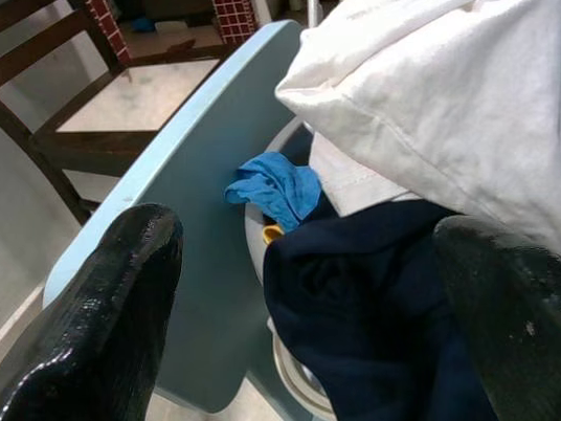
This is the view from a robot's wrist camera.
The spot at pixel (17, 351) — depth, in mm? I'd estimate 58 mm.
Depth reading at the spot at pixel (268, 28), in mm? Looks like 460 mm.
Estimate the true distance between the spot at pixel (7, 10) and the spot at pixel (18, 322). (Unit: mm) I get 713 mm.
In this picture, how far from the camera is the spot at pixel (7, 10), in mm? The camera is 913 mm from the spot at pixel (7, 10).
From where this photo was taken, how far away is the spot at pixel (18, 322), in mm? The depth is 1014 mm.
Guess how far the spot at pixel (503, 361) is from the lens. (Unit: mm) Estimated at 77 mm.
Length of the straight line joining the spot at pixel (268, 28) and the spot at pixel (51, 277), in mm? Looks like 338 mm.
